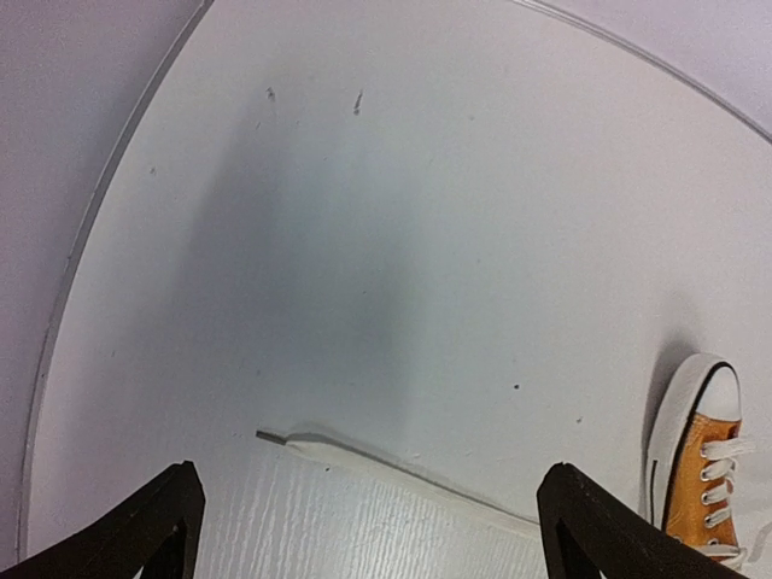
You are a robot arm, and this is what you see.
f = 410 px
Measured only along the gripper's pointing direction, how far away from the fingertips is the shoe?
About 70 millimeters
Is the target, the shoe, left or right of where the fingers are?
Right
